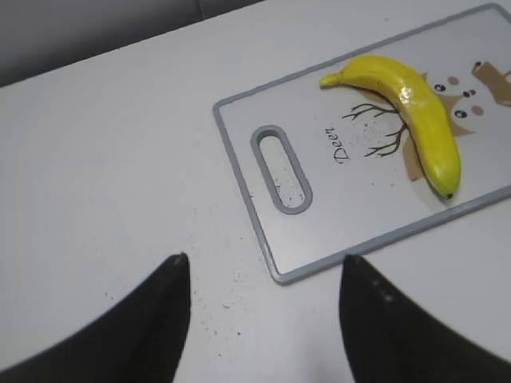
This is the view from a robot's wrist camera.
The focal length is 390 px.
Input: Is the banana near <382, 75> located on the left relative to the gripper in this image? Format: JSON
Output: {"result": false}
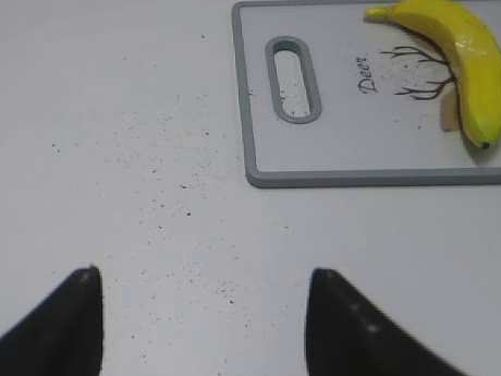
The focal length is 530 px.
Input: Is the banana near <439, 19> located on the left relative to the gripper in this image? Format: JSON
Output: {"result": false}
